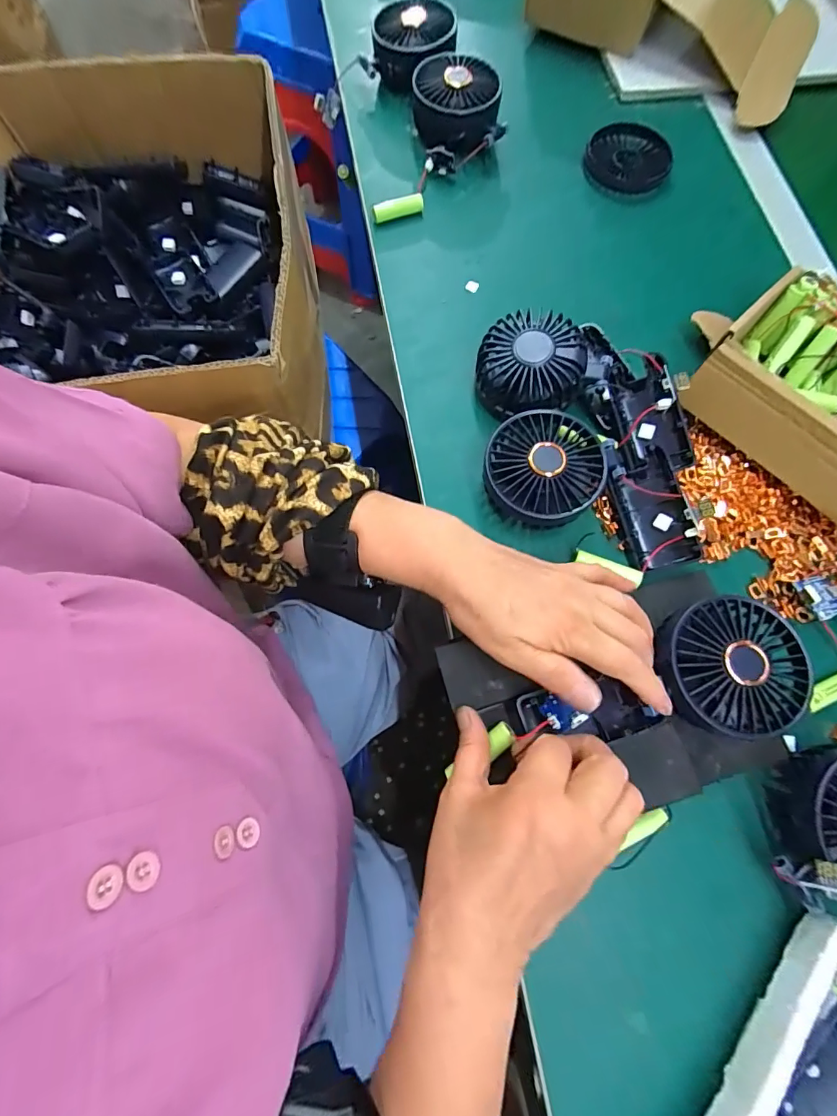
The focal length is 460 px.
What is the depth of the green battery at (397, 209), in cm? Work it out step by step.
Edge pixels: (372, 215), (424, 202)
Real size ≈ 5.2 cm
Apparent size = √((424 − 372)² + (215 − 202)²) = 54 px
Depth = focal length × real size ÷ apparent size = 460 × 5.2 ÷ 54 = 44.3 cm
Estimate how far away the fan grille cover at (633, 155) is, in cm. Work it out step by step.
Edge pixels: (582, 159), (672, 159)
Real size ≈ 9.3 cm
Apparent size = 672 − 582 = 90 px
Depth = focal length × real size ÷ apparent size = 460 × 9.3 ÷ 90 = 47.5 cm
